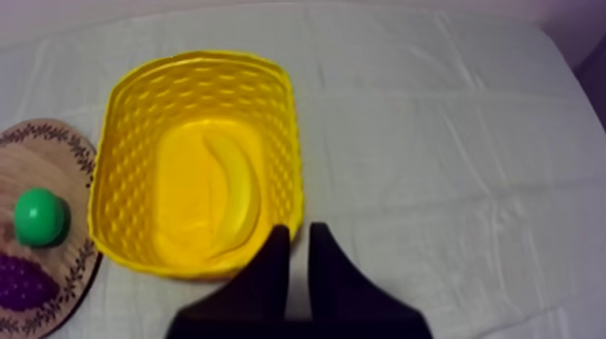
Operator: between the spot at (510, 119) and the spot at (396, 206) which is further from camera
Reply in plain English.
Robot: The spot at (510, 119) is the more distant one.
Operator: between the spot at (513, 195) and the spot at (123, 196) which is further from camera
Reply in plain English.
Robot: The spot at (513, 195) is the more distant one.
Operator: between the spot at (100, 62) and the spot at (77, 188) which is further from camera
Reply in plain English.
Robot: The spot at (100, 62) is the more distant one.
Operator: please estimate depth for the spot at (72, 81)
Reply in plain English.
Robot: Maybe 16.8 inches.
Operator: dist the spot at (77, 188) to the spot at (123, 196)? Reply in plain English.
Robot: roughly 4.2 inches
Operator: The spot at (396, 206) and the spot at (513, 195): distance? Reply in plain English.
Robot: Close to 6.9 inches.
